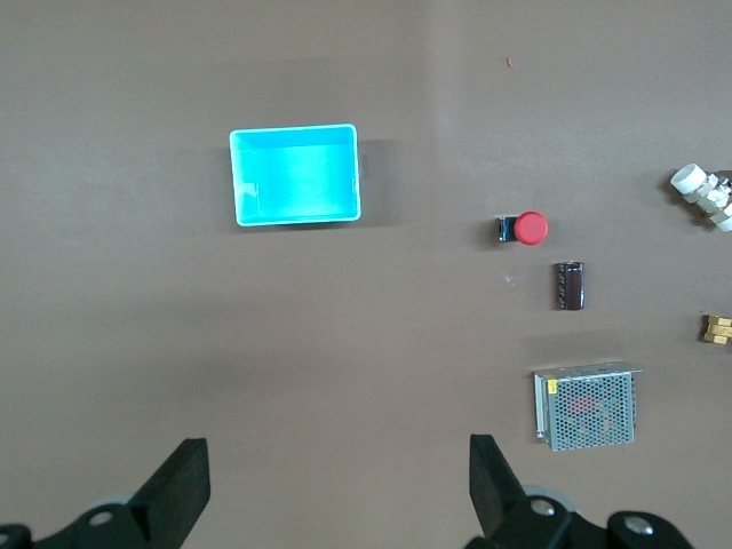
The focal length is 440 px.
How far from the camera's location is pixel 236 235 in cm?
58.2

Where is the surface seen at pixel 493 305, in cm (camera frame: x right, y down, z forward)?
(16.6, 3.5, 59.2)

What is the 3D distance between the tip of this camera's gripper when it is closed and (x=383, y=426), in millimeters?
471

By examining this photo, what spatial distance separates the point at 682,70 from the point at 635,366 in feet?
1.27

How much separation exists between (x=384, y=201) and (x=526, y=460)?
40.9 cm

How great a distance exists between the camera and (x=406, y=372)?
603mm

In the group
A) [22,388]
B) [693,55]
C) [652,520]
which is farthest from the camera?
[22,388]

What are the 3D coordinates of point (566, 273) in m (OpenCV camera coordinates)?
(0.257, -0.007, 0.575)

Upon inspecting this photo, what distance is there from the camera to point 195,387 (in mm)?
607

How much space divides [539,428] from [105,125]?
0.70 meters

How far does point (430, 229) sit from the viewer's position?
0.58 m

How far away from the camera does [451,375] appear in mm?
604

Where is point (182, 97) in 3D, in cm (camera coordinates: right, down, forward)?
(-23.9, -23.2, 56.1)

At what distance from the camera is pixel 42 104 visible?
56.2 centimetres

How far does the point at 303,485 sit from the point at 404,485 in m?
0.14

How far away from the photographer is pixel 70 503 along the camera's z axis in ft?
2.06

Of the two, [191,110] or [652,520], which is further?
[191,110]

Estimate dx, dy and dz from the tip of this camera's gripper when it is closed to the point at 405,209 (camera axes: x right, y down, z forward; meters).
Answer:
(0.057, -0.153, 0.413)

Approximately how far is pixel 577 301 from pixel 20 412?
77.2cm

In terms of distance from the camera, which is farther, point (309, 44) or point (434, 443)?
point (434, 443)

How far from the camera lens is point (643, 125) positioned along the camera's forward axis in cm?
56.3

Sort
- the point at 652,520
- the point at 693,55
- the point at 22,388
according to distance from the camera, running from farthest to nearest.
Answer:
the point at 22,388 > the point at 693,55 > the point at 652,520

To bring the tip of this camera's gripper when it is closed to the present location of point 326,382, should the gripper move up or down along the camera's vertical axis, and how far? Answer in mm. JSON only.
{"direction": "down", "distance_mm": 78}

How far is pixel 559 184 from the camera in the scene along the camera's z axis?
0.57 meters

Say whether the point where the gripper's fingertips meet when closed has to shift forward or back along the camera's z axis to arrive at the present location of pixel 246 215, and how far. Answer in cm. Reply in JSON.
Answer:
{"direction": "forward", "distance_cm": 36.7}

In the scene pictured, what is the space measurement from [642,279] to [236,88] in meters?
0.59
